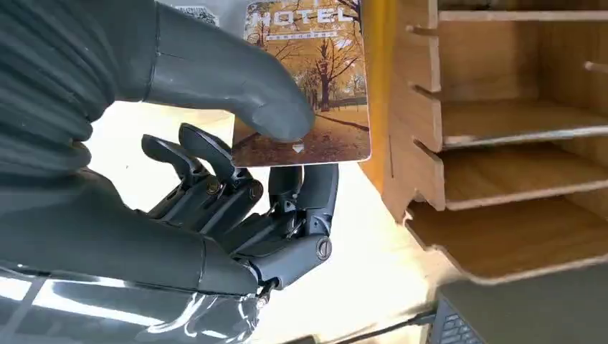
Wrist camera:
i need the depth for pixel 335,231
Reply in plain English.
Roughly 0.298 m from the viewpoint.
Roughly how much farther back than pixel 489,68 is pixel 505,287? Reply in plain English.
The gap is 0.168 m.
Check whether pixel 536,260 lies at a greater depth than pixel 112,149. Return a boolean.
False
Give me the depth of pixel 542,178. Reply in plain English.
I'd estimate 0.162 m.
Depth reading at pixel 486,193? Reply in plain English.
Roughly 0.152 m.
